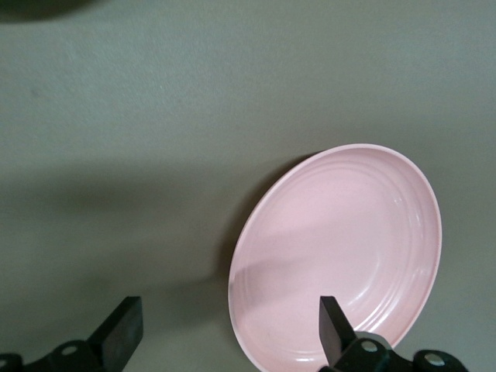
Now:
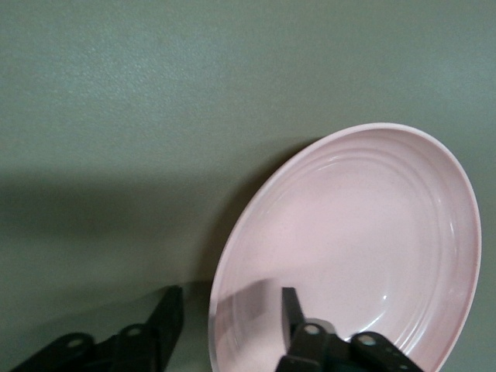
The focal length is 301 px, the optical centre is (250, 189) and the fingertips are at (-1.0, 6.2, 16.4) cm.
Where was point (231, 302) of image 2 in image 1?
[244, 273]
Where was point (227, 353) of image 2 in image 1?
[241, 310]
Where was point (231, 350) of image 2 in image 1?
[244, 309]
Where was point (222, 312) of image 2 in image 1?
[237, 280]
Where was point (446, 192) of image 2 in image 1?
[412, 192]
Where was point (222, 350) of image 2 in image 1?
[238, 308]
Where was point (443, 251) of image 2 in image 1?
[412, 236]
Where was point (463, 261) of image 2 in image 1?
[428, 244]
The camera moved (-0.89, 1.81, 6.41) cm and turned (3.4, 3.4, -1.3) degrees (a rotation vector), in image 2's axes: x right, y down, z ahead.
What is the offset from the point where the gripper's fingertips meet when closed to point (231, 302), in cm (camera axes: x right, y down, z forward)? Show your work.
Same point in image 1: (244, 273)
Lens distortion: small
Corrected for the turn = (244, 273) rotated by (-3.4, -3.4, 1.3) degrees = (224, 293)
Parallax in y = 293 - 302 = -9 px, too small to triangulate
Depth ~ 16.1 cm
Right of the camera = (x - centre x) * depth / focal length = (231 - 250) * 16.1 / 301 = -1.0 cm
Down from the camera = (y - centre y) * depth / focal length = (302 - 189) * 16.1 / 301 = 6.0 cm
From the fingertips = (right, down, depth) - fingertips = (-1.0, 6.0, 16.1) - (-1.0, 6.2, 16.4) = (0.0, -0.2, -0.3) cm
Would the fingertips close on that exact spot? yes
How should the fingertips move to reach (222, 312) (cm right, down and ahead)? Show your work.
Same point in image 1: (237, 280)
Lens distortion: small, but the shift is too small to rely on once the turn is undone
Depth ~ 15.4 cm
Right of the camera = (x - centre x) * depth / focal length = (222 - 250) * 15.4 / 301 = -1.4 cm
Down from the camera = (y - centre y) * depth / focal length = (312 - 189) * 15.4 / 301 = 6.3 cm
From the fingertips = (right, down, depth) - fingertips = (-1.4, 6.3, 15.4) - (-1.0, 6.2, 16.4) = (-0.4, 0.1, -1.0) cm
Would the fingertips close on that exact spot? yes
